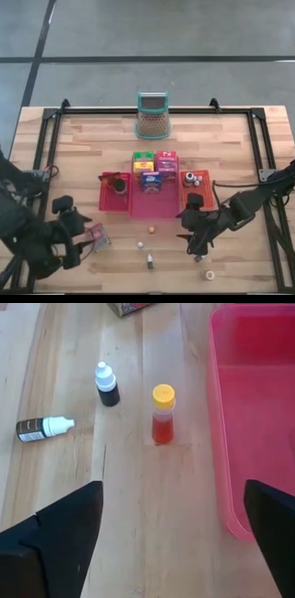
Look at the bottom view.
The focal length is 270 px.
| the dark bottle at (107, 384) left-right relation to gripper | left |
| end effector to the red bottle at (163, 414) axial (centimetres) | 9.9 |
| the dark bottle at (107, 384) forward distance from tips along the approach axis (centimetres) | 13.9 |
